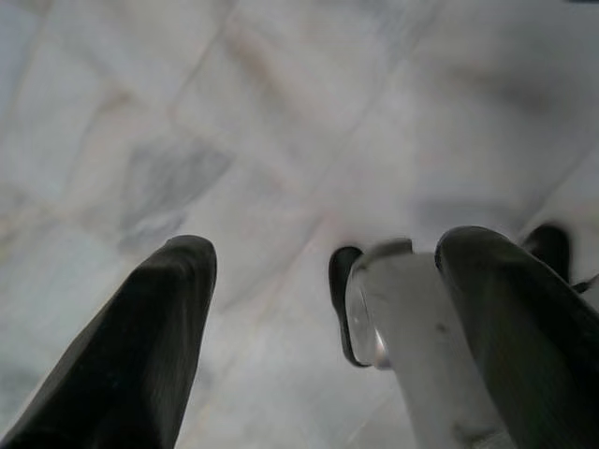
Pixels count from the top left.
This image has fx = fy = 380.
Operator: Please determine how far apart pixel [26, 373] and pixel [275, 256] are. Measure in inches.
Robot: 20.1 inches
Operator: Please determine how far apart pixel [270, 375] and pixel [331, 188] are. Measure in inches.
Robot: 13.1 inches
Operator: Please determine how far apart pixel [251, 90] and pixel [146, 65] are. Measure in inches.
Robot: 7.1 inches
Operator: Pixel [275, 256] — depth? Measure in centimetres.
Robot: 63.3 centimetres
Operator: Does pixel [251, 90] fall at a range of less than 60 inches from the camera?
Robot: yes
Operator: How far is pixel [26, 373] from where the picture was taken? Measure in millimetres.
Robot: 692 millimetres
